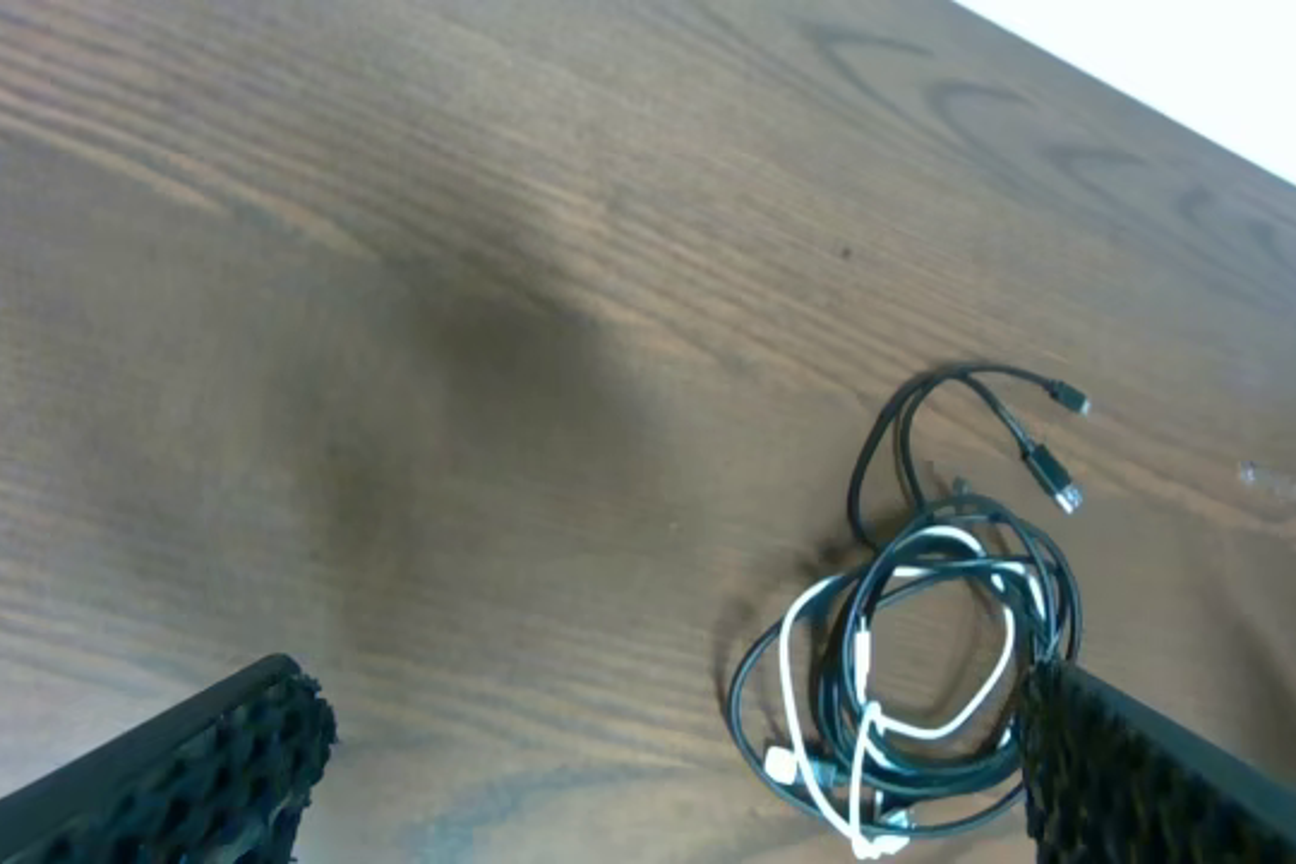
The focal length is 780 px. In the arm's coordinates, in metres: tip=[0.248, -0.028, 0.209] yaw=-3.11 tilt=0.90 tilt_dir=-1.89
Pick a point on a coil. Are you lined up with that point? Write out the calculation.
Coil: at (918, 673)
Going straight down, the gripper lands at: (426, 722)
Error right in the image ~ 0.224 m
Error up in the image ~ 0.026 m
Image right, in the arm's axes = (cos(yaw), sin(yaw)) = (cos(-3.11), sin(-3.11)) = (-1.000, -0.032)
Image up, in the arm's axes = (-sin(yaw), cos(yaw)) = (0.032, -1.000)
Move = error right * image right + error up * image up = 0.224 * (-1.000, -0.032) + 0.026 * (0.032, -1.000) = (-0.223, -0.033) m
Target = tip + move = (0.248, -0.028) + (-0.223, -0.033) = (0.025, -0.061) m
Distance to move = sqrt((-0.223)**2 + (-0.033)**2) = 0.225 m
Lined up (within 0.02 m)? 0.225 >= 0.02, so no
